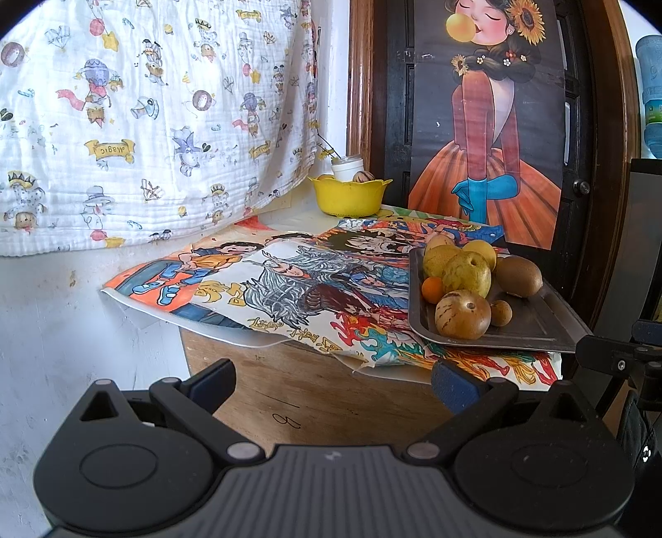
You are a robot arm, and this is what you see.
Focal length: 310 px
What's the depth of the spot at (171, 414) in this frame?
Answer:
Roughly 6.9 centimeters.
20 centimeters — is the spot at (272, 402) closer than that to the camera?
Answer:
No.
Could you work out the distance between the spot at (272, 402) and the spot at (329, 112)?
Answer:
Roughly 82.1 centimeters.
